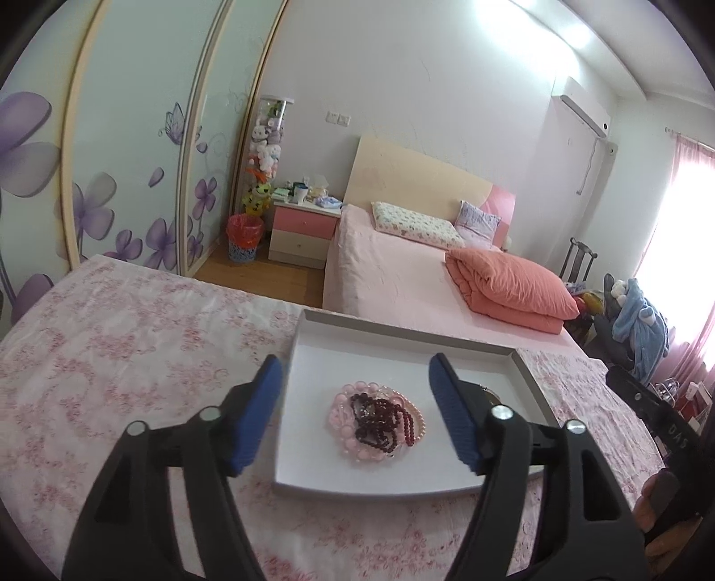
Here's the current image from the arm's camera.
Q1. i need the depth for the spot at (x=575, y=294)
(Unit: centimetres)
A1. 183.7 centimetres.

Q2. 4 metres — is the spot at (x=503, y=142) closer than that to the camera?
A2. Yep.

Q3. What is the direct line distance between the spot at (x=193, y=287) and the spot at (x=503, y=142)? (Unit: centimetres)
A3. 254.8 centimetres.

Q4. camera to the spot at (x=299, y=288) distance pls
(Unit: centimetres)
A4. 177.5 centimetres.

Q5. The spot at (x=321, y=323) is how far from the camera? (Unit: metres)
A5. 0.327 metres.

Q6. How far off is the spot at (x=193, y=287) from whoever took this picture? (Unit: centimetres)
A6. 34.2 centimetres.

